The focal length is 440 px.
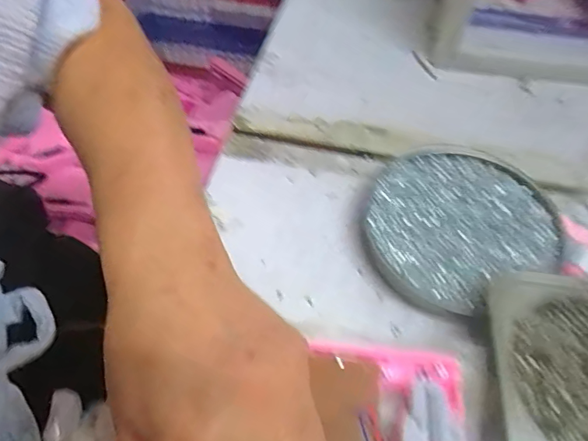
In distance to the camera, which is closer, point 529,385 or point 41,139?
point 529,385

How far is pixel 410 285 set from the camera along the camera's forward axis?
29.6cm

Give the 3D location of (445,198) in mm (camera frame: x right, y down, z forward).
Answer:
(113, -17, 329)

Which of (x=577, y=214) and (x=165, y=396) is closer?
(x=165, y=396)

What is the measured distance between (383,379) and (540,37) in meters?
0.385

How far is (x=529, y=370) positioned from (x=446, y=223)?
11.5 cm

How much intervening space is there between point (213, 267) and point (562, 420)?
193 mm

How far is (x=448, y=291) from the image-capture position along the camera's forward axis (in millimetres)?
288

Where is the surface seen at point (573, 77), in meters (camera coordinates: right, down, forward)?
(0.268, -0.137, 0.423)

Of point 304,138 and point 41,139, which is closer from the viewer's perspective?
point 304,138

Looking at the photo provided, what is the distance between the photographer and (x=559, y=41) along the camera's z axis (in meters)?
0.426

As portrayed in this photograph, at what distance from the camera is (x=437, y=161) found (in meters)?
0.347

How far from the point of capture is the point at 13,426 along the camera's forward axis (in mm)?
275

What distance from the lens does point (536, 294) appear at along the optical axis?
0.848ft

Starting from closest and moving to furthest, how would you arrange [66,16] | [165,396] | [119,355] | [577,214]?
[165,396] → [119,355] → [66,16] → [577,214]

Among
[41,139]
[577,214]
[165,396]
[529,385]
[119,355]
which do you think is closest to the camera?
[165,396]

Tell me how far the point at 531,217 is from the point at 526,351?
0.112 m

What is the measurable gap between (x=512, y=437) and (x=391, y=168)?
0.642 feet

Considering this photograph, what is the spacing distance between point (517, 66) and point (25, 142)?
811mm

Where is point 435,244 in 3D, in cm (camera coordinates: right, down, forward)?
(9.9, 1.7, 31.0)

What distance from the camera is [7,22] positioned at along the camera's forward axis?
22.3 centimetres

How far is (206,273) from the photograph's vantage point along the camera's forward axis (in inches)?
7.77

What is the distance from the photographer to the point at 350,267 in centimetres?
31.3
